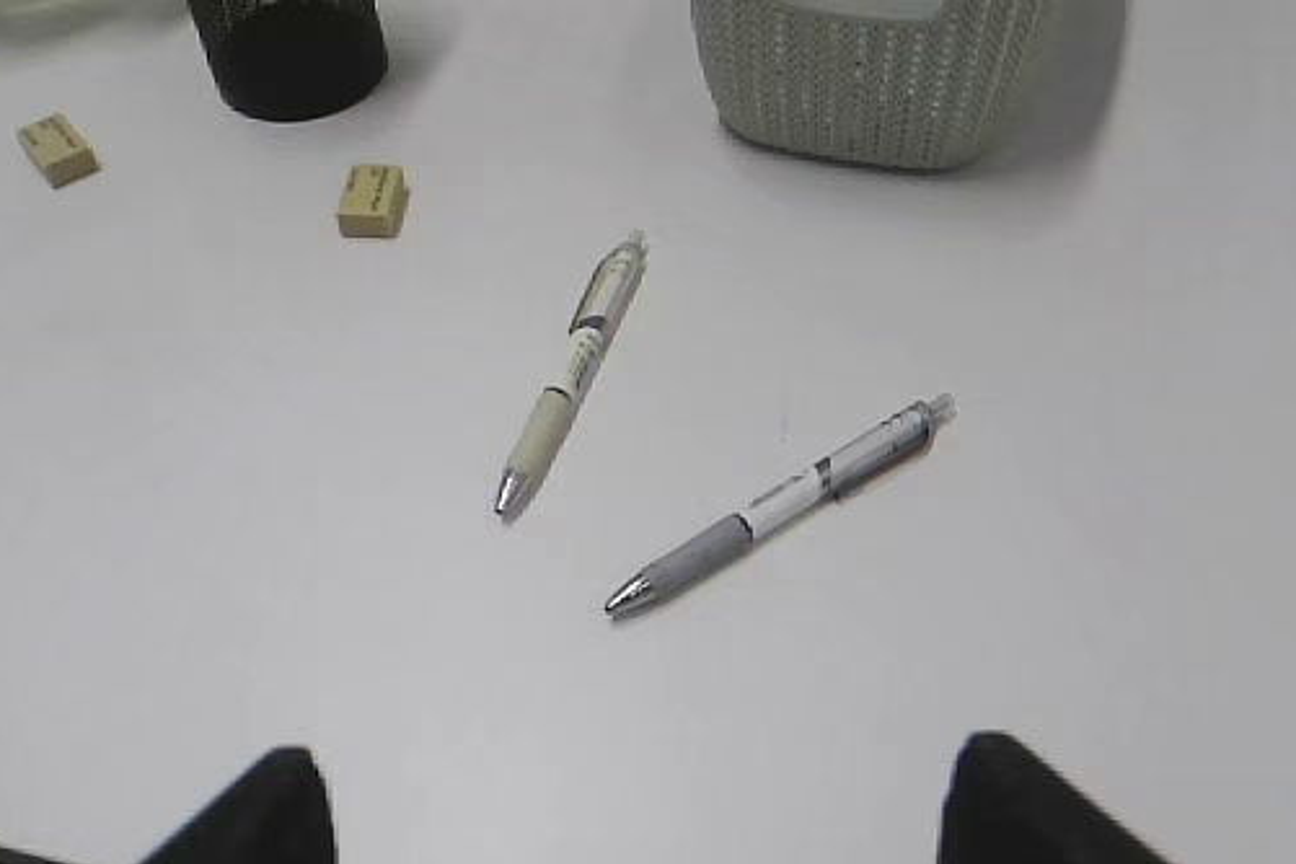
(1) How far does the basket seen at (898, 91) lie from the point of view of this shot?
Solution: The z-distance from the camera to the basket seen at (898, 91) is 48 centimeters.
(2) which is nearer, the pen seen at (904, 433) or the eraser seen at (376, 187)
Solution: Of the pen seen at (904, 433) and the eraser seen at (376, 187), the one in front from the camera's view is the pen.
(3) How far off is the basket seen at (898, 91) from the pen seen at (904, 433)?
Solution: The distance from the pen seen at (904, 433) to the basket seen at (898, 91) is 14 centimeters.
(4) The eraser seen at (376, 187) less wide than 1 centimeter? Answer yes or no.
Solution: no
